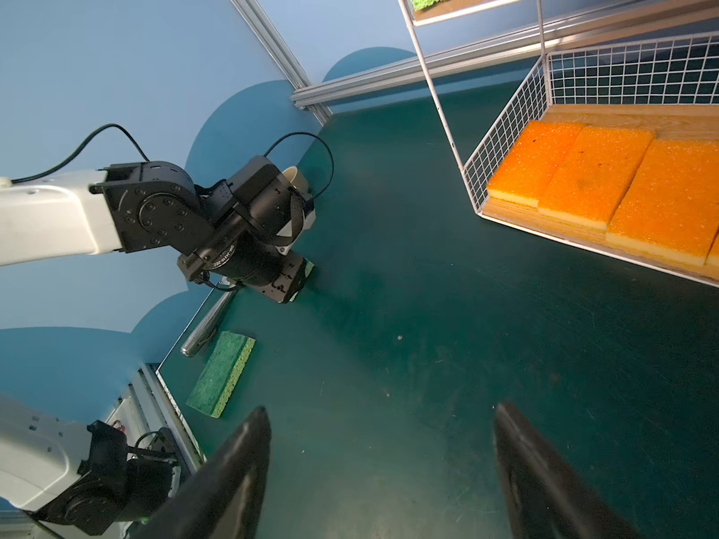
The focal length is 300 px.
Q: Tell me how far into the scene the surface at column 583, row 126 sits, measured from the camera.
(A) 649 millimetres
(B) 352 millimetres
A: B
Q: Please report the distance between the lens and the surface at column 74, row 130.
(A) 2439 millimetres
(B) 5132 millimetres
(C) 551 millimetres
(D) 1159 millimetres
A: C
Q: Please tell me the depth of the surface at column 224, row 79 as seen from the camera.
(A) 319 millimetres
(B) 150 millimetres
(C) 70 millimetres
(D) 681 millimetres
A: D
Q: camera to the surface at column 427, row 451 distance pls
(A) 648 millimetres
(B) 446 millimetres
(C) 307 millimetres
A: C
Q: How far away from the viewer does the surface at column 67, row 520 sit?
(A) 364 millimetres
(B) 564 millimetres
A: A
Q: camera to the surface at column 417, row 222 distance pls
(A) 468 millimetres
(B) 1445 millimetres
(C) 682 millimetres
(D) 992 millimetres
A: A
Q: How much distance separates the camera from the surface at column 628, row 288?
(A) 275 millimetres
(B) 394 millimetres
A: A
